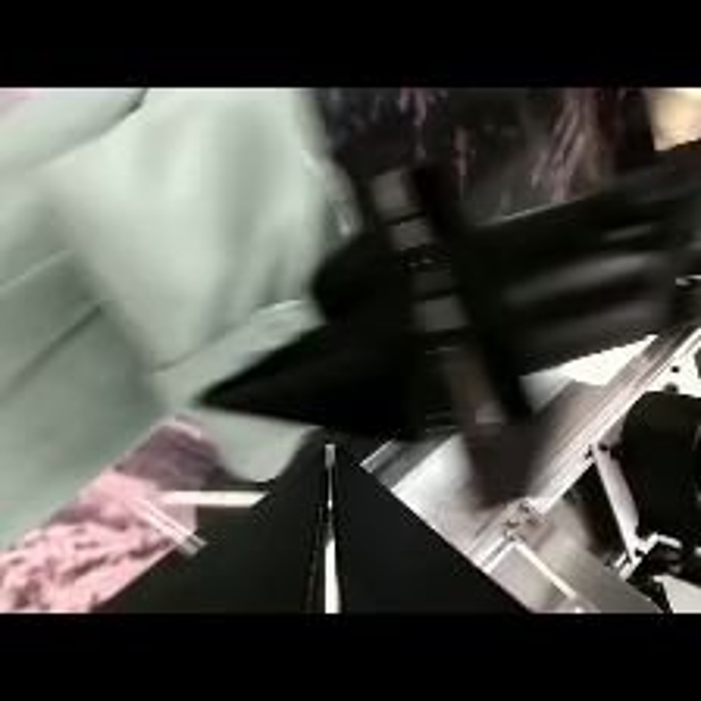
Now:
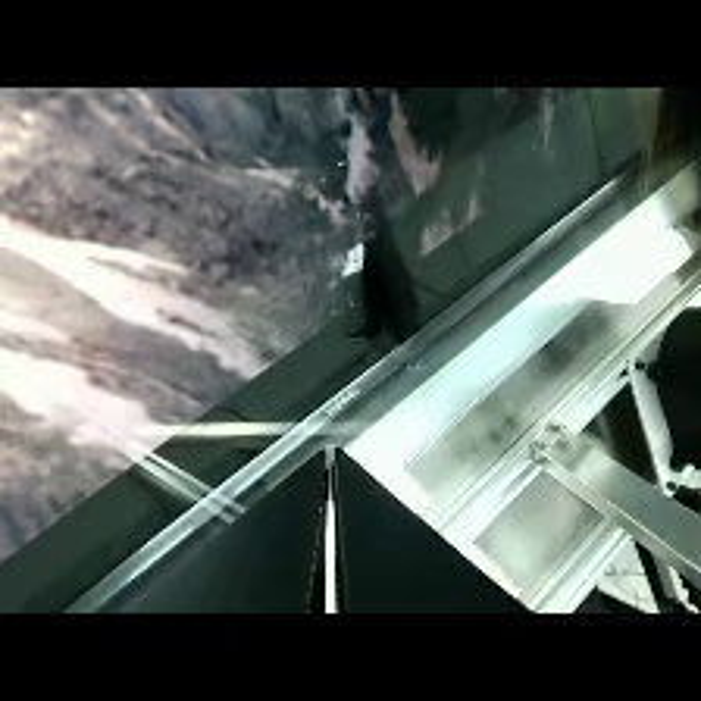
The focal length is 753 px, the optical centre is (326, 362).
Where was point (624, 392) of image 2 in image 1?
[590, 472]
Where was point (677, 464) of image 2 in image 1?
[643, 534]
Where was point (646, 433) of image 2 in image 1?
[613, 508]
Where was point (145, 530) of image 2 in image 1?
on the gripper
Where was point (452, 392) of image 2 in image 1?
[430, 482]
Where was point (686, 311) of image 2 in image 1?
[647, 396]
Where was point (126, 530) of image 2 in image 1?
on the gripper
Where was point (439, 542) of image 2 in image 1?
on the gripper
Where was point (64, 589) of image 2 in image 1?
on the gripper
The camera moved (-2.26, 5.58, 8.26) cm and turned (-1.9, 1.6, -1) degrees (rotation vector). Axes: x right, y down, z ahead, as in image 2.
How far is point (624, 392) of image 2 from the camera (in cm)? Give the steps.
In image 1: (590, 472)
Lens distortion: small
Corrected for the turn = (590, 472) rotated by (1.9, -1.6, 1) degrees = (564, 450)
Parallax in x = 564 − 624 = -60 px
Pixels from centre = 564 − 326 = 238 px
Depth = (focal length × move right − pixels from centre × move ahead) / parallax = (753 × (-2.26) − 238 × 8.26) / (-60) = (-1701.78 − 1965.88) / (-60) = -3667.66 / (-60) = 61.1 cm
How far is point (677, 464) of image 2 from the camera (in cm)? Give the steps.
In image 1: (643, 534)
Lens distortion: small
Corrected for the turn = (643, 534) rotated by (1.9, -1.6, 1) degrees = (614, 511)
Parallax in x = 614 − 677 = -63 px
Pixels from centre = 614 − 326 = 288 px
Depth = (focal length × move right − pixels from centre × move ahead) / parallax = (753 × (-2.26) − 288 × 8.26) / (-63) = (-1701.78 − 2378.88) / (-63) = -4080.66 / (-63) = 64.8 cm
